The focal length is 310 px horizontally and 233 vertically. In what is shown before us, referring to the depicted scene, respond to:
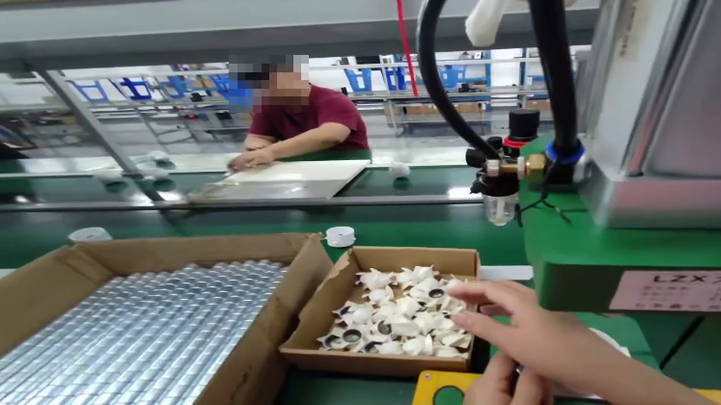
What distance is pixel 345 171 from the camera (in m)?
1.12

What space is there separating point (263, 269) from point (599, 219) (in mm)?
519

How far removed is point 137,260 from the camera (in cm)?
64.5

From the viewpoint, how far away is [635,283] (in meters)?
0.08

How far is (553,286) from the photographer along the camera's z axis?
96mm

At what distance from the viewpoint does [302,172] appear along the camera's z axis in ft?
3.87

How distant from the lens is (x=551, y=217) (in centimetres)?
10.9

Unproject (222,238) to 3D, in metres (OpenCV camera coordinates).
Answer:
(-0.202, 0.078, 0.574)

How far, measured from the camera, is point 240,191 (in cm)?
105.5

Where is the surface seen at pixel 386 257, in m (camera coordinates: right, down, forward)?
(0.045, 0.122, 0.517)

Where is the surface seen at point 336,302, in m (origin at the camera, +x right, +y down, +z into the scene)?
(-0.030, 0.191, 0.467)

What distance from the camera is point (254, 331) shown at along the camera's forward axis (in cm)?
34.7

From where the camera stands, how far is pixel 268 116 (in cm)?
164.0
